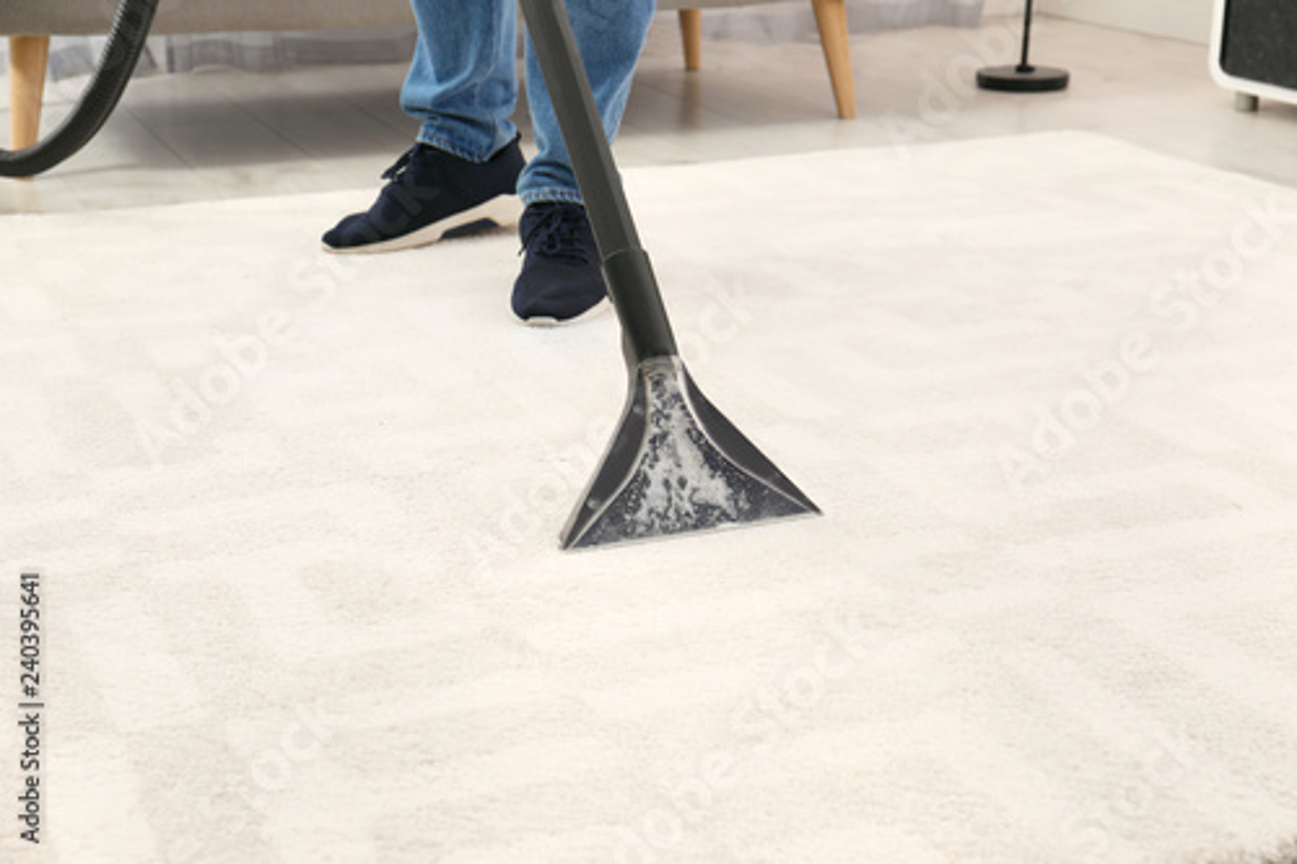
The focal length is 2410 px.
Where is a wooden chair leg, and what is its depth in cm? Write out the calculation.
Position in the image: (27, 86)
Opposite edges: (22, 149), (29, 37)
Size in the image = √((29 − 22)² + (149 − 37)²) = 112 px
True size ≈ 15.9 cm
Distance from the camera = focal length × true size ÷ size in the image = 2410 × 15.9 ÷ 112 = 342.1 cm
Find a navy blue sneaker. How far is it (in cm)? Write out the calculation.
Position in the image: (434, 201)
Opposite edges: (325, 240), (525, 162)
Size in the image = √((525 − 325)² + (240 − 162)²) = 215 px
True size ≈ 26.6 cm
Distance from the camera = focal length × true size ÷ size in the image = 2410 × 26.6 ÷ 215 = 298.2 cm
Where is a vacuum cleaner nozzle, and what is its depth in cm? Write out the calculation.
Position in the image: (678, 468)
Opposite edges: (595, 476), (776, 468)
Size in the image = √((776 − 595)² + (476 − 468)²) = 181 px
True size ≈ 16.4 cm
Distance from the camera = focal length × true size ÷ size in the image = 2410 × 16.4 ÷ 181 = 218.4 cm
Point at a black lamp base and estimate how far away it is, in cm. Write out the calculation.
Position in the image: (1023, 79)
Opposite edges: (979, 79), (1067, 79)
Size in the image = 1067 − 979 = 88 px
True size ≈ 15.7 cm
Distance from the camera = focal length × true size ÷ size in the image = 2410 × 15.7 ÷ 88 = 430.0 cm
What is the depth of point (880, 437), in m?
2.389
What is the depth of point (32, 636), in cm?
204.2
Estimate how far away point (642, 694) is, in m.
1.984
